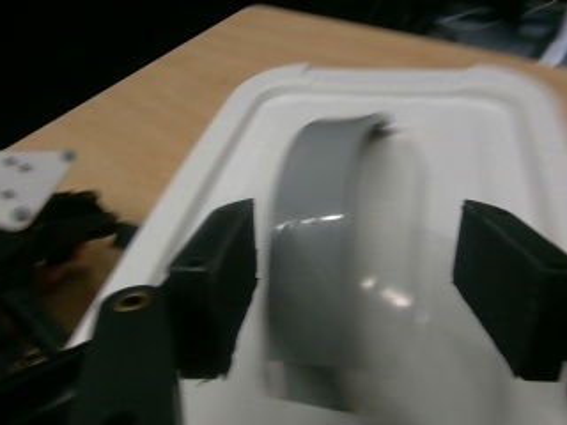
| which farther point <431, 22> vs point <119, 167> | point <431, 22> |
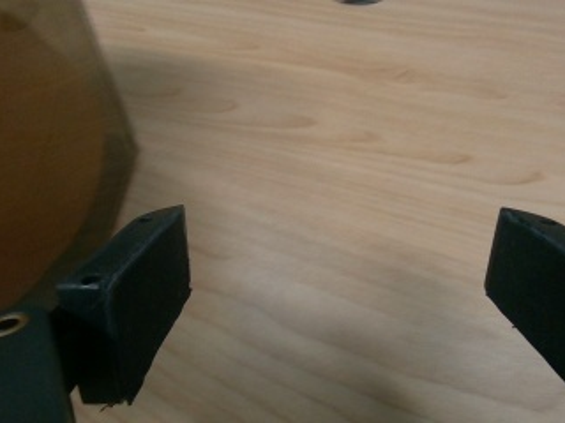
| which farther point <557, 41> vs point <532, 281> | point <557, 41> |
